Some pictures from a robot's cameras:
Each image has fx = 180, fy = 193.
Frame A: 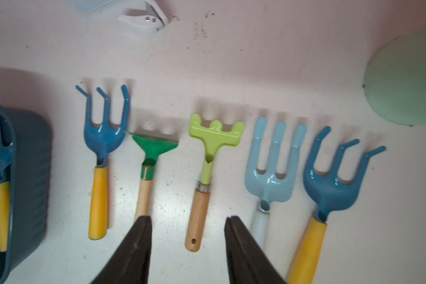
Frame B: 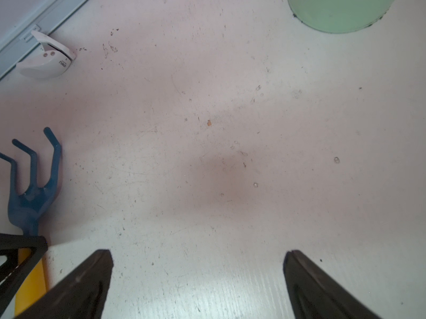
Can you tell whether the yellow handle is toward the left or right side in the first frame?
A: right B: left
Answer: A
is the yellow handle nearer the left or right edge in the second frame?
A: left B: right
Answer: A
